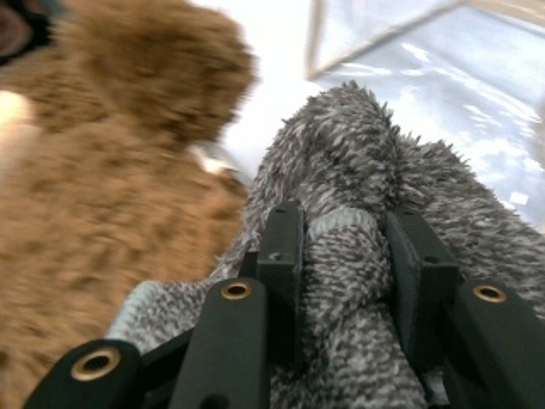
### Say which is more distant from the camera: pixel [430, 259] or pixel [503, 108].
Pixel [503, 108].

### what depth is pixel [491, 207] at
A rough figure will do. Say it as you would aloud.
One hundred four millimetres.

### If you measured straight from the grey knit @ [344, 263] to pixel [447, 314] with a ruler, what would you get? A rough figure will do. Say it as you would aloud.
Twenty-three millimetres.

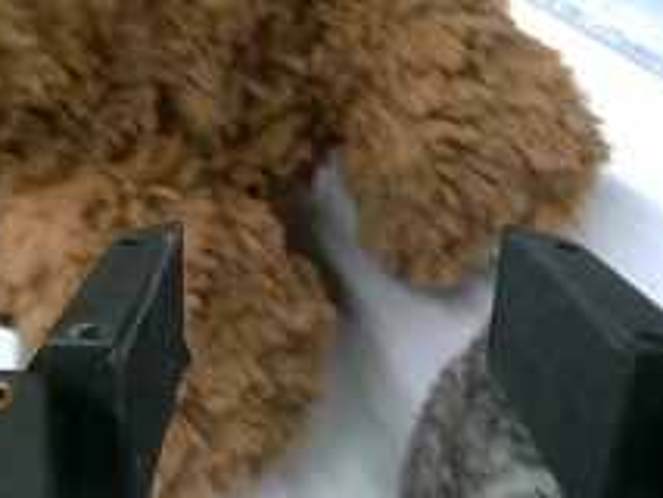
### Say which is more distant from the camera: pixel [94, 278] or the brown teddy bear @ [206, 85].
The brown teddy bear @ [206, 85].

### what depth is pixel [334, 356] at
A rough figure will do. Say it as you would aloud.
Two hundred nineteen millimetres.

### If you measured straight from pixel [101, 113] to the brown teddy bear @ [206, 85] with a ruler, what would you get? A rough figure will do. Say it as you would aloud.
Twenty-five millimetres.

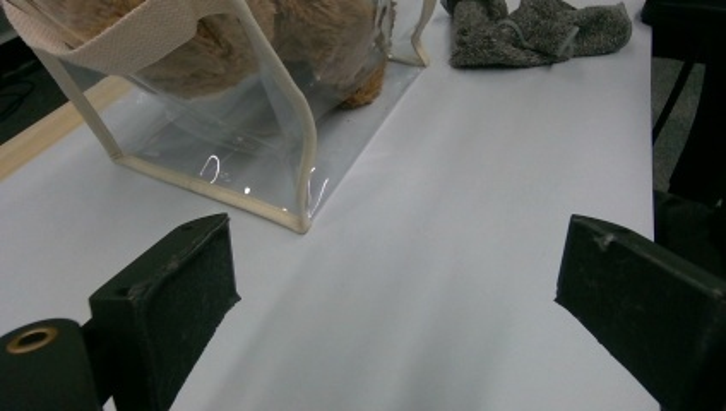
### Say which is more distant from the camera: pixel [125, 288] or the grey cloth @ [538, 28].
The grey cloth @ [538, 28].

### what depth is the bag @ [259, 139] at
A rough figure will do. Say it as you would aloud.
Three hundred forty-one millimetres.

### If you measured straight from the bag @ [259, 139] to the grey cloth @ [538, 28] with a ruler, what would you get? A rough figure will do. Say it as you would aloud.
Three hundred three millimetres.

